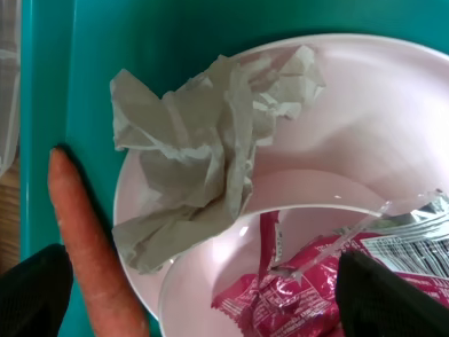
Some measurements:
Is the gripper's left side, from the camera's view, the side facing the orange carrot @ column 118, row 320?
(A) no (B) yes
(B)
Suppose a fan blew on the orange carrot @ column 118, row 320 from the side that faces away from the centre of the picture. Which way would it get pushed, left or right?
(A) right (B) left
(A)
